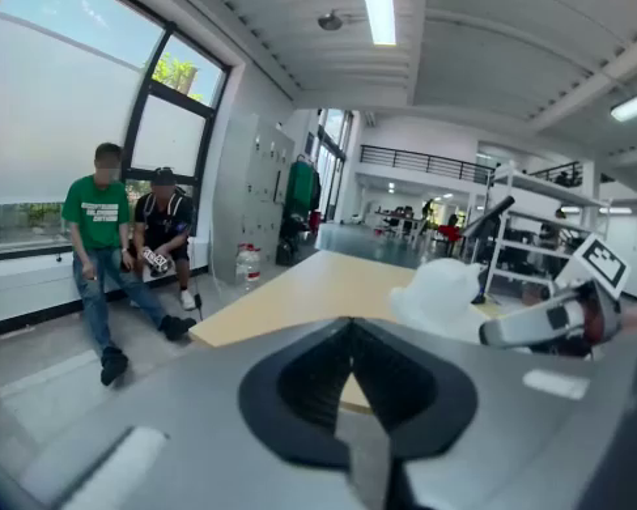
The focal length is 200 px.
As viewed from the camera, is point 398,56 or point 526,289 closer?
point 398,56

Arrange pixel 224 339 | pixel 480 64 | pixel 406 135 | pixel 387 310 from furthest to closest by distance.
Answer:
pixel 406 135 → pixel 480 64 → pixel 387 310 → pixel 224 339

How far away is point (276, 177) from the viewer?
232.1 cm

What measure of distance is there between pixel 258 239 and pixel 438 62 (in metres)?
2.934

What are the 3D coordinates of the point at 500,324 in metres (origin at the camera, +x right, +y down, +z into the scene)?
(0.149, 0.067, 0.124)

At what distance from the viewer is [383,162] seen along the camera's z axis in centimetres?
469.1

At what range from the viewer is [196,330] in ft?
1.378

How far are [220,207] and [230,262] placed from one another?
0.607 meters

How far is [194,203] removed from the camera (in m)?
2.146

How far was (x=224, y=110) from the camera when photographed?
1847 millimetres

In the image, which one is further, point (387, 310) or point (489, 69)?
point (489, 69)

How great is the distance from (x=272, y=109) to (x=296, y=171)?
1.076 metres

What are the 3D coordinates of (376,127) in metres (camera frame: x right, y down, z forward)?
(1.534, -3.526, 4.567)

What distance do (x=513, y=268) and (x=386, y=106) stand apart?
111.84 inches

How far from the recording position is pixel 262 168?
6.656 feet

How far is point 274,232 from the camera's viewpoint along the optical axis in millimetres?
2649

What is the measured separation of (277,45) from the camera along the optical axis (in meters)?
1.549
